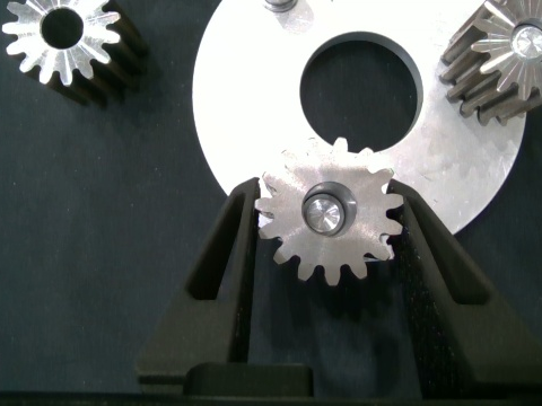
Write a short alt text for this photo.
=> Robot gripper assembling metal gears
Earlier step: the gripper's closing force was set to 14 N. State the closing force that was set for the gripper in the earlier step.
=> The closing force was set to 14 N.
What's the depth to the gear near (330, 226)?
=> about 108 millimetres
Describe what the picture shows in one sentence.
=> A black two-fingered gripper has a metal gear between its fingers, above a dark surface with a round silver plate with a large central hole and two more gears.
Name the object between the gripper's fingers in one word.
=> Gear
